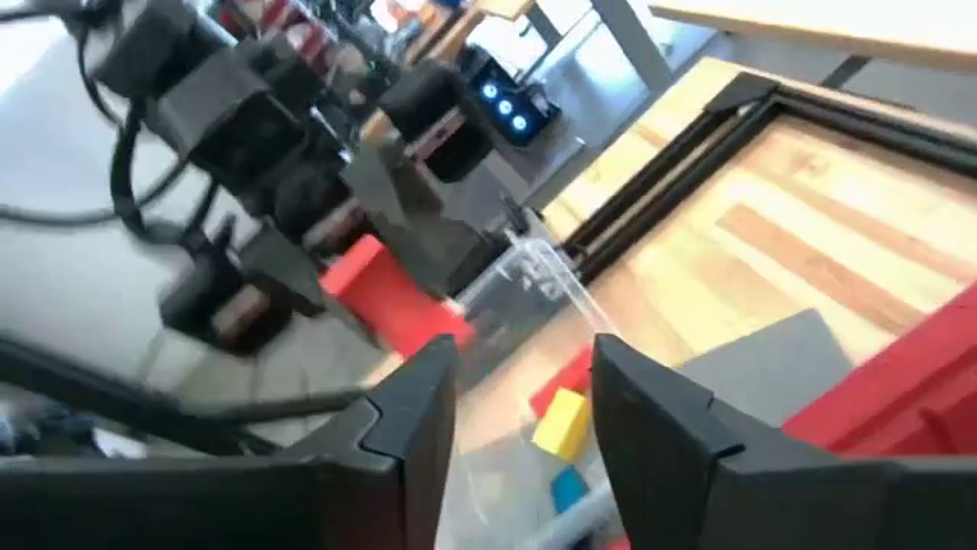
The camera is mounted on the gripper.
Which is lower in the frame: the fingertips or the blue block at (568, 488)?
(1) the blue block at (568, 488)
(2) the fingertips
(1)
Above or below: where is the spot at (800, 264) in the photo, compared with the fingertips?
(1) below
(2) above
(2)
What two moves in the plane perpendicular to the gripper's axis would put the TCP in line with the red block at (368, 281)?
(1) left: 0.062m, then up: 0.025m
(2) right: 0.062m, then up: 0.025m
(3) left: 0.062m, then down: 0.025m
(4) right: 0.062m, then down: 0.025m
(3)
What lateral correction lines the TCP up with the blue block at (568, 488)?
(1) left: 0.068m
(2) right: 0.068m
(2)
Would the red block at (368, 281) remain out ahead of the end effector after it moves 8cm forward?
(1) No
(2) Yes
(2)
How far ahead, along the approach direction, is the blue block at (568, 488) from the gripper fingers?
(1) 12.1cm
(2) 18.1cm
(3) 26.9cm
(3)
